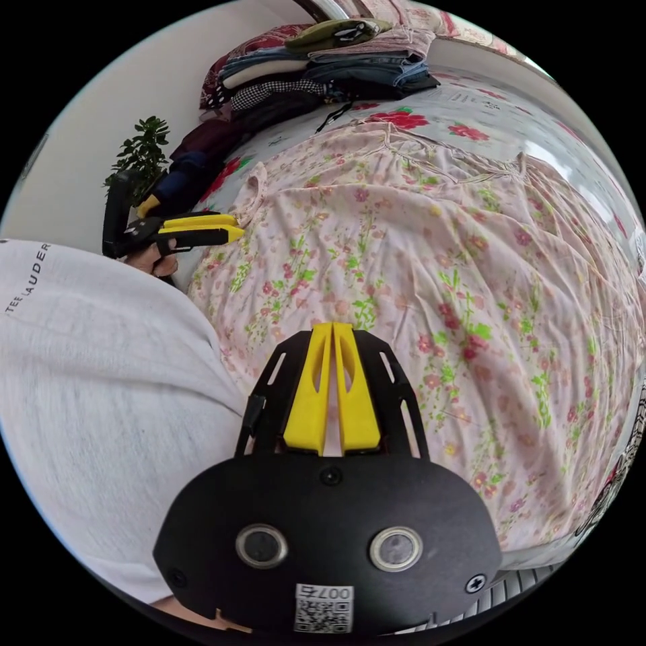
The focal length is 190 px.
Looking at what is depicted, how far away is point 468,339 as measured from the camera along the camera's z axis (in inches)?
7.01

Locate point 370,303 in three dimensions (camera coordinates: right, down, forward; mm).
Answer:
(61, -34, 242)

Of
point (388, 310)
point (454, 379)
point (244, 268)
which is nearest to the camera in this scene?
point (454, 379)

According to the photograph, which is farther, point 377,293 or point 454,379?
point 377,293

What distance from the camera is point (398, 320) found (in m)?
0.222

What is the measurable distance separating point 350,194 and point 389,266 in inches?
5.98

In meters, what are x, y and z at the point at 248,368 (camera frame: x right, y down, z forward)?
(-0.118, 0.060, 0.279)

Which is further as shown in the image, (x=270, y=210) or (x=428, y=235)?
(x=270, y=210)

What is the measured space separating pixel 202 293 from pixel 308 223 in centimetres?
27.7

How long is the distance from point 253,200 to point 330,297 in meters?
0.353

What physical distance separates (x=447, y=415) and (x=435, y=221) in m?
0.246

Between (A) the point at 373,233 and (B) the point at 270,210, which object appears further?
(B) the point at 270,210

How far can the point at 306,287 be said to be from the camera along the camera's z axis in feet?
0.932

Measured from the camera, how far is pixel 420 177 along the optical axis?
0.805ft

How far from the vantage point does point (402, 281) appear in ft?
0.748

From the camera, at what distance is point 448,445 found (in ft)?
0.524

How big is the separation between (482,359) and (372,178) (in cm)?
34.4

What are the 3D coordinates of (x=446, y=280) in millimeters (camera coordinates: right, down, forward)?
(153, -61, 203)

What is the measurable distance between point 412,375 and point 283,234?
1.056 ft

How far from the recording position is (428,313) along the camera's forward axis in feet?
0.679

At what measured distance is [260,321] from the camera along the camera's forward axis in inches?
11.50

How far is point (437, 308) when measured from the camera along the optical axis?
0.202 metres

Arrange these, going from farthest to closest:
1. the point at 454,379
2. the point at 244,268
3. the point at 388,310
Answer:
the point at 244,268
the point at 388,310
the point at 454,379
